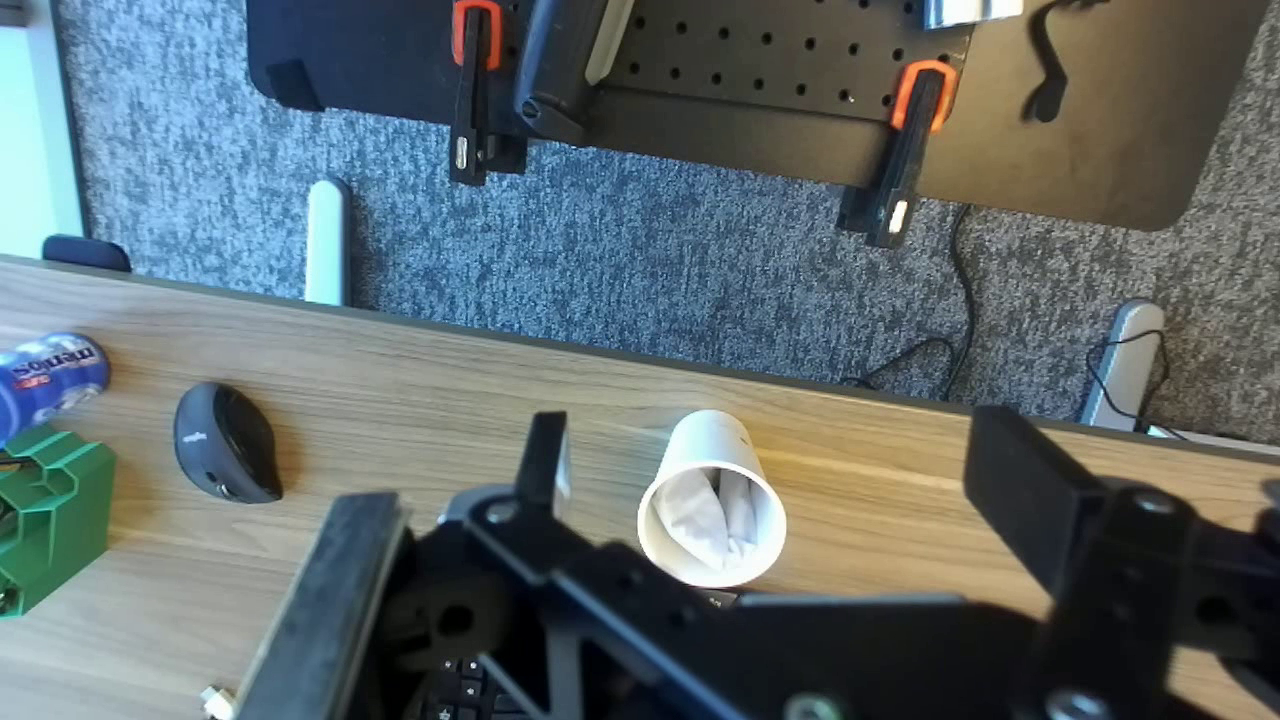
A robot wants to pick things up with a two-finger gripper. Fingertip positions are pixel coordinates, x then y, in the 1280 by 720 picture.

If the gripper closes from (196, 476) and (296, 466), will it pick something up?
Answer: Yes

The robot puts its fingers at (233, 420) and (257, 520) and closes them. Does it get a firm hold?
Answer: No

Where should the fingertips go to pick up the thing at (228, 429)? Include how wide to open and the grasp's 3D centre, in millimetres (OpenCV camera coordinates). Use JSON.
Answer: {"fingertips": [[172, 409], [252, 400]], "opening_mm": 71, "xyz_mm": [-330, 35, 569]}

